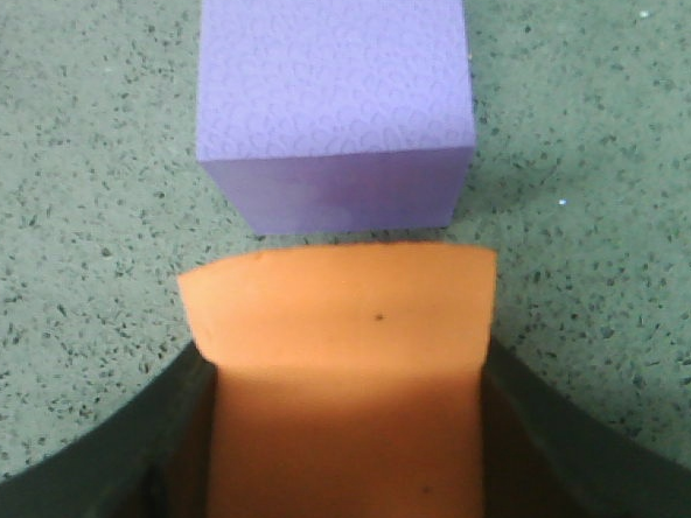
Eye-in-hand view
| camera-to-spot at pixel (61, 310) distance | 17.9 cm |
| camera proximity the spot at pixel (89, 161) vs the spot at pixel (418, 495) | the spot at pixel (418, 495) |
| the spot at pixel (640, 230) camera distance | 17.1 cm |
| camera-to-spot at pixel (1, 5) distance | 20.9 cm |
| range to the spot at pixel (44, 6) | 20.8 cm |
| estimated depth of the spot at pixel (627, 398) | 16.0 cm |
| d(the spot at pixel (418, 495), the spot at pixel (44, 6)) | 21.1 cm |
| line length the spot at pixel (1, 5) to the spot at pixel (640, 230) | 23.4 cm |
